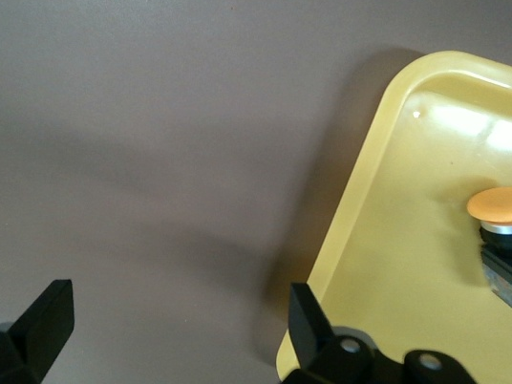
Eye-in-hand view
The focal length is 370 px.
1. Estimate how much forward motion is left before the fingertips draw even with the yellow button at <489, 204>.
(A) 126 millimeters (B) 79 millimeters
B
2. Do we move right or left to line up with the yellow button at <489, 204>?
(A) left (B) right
B
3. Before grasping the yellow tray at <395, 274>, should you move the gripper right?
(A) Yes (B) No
A
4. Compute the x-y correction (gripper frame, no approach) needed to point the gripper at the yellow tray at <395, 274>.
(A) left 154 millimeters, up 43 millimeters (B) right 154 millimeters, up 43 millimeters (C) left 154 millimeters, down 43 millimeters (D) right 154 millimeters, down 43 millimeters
D
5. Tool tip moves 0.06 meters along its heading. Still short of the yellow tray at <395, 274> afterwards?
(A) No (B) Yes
B
